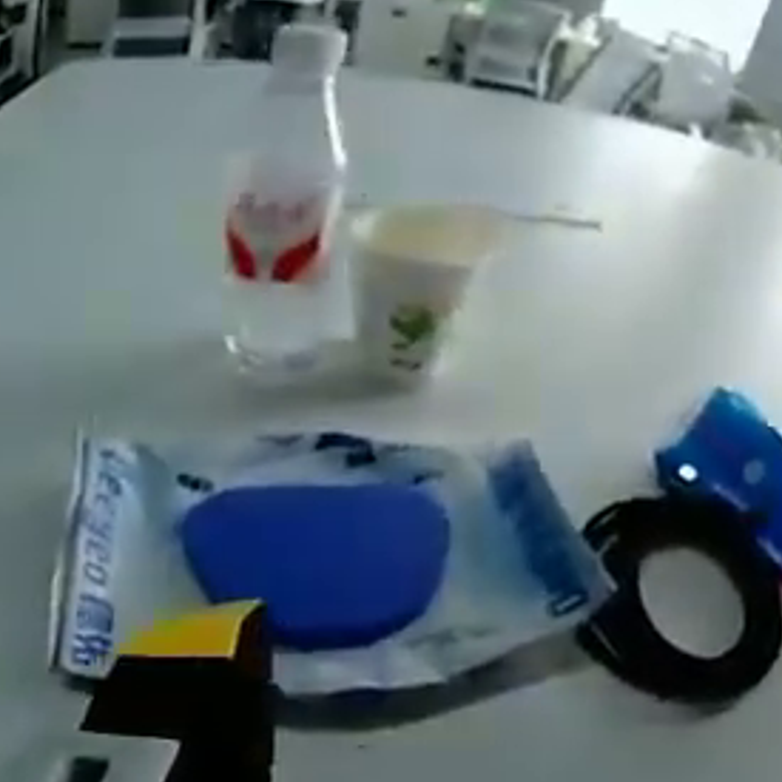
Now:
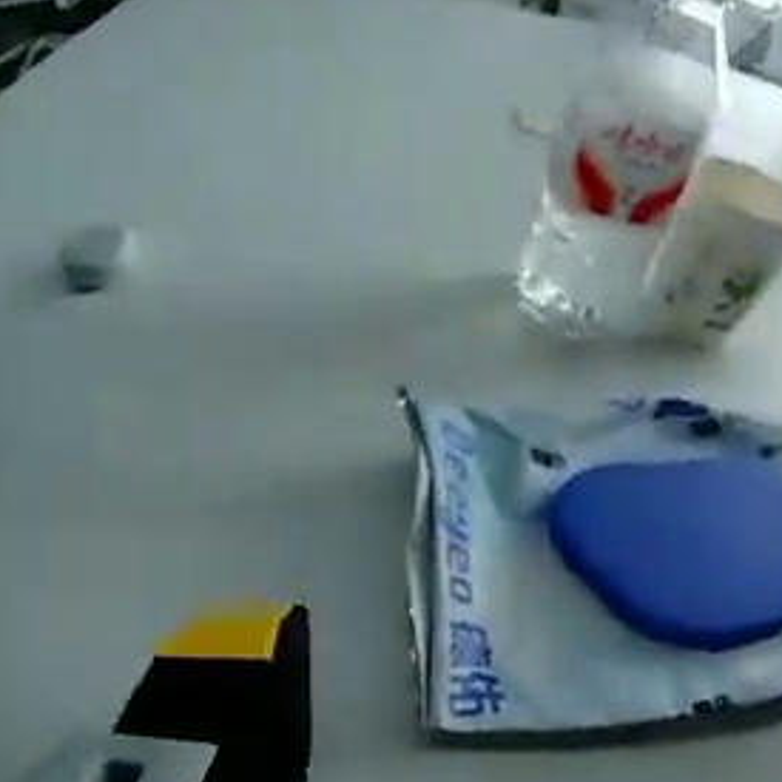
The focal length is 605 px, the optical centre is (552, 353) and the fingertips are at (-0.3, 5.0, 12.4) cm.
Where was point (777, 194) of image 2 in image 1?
[477, 237]
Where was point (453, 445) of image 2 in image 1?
[114, 471]
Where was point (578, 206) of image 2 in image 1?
[233, 270]
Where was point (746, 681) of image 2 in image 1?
[313, 678]
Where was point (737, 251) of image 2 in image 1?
[399, 294]
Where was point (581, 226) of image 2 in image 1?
[238, 287]
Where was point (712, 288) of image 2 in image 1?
[384, 329]
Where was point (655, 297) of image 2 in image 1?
[354, 340]
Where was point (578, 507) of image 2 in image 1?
[202, 523]
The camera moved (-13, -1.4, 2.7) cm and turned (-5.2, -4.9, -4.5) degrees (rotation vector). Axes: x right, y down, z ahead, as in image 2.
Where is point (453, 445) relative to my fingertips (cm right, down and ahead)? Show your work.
Match in image 1: (114, 471)
Lens distortion: too large to triangulate
Depth ~ 18.1 cm
Right of the camera = (x - centre x) * depth / focal length = (453 - 552) * 18.1 / 605 = -3.0 cm
Down from the camera = (y - centre y) * depth / focal length = (445 - 353) * 18.1 / 605 = 2.8 cm
Offset = (right, down, depth) - fingertips = (-3.0, 2.8, 18.1) - (-0.3, 5.0, 12.4) = (-2.7, -2.2, 5.7) cm
Between the fingers? no
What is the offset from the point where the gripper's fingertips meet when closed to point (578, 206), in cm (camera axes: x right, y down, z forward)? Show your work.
Match in image 1: (233, 270)
Lens distortion: too large to triangulate
Depth ~ 23.1 cm
Right of the camera = (x - centre x) * depth / focal length = (578 - 552) * 23.1 / 605 = 1.0 cm
Down from the camera = (y - centre y) * depth / focal length = (206 - 353) * 23.1 / 605 = -5.6 cm
Offset = (right, down, depth) - fingertips = (1.0, -5.6, 23.1) - (-0.3, 5.0, 12.4) = (1.3, -10.6, 10.7) cm
Between the fingers? no
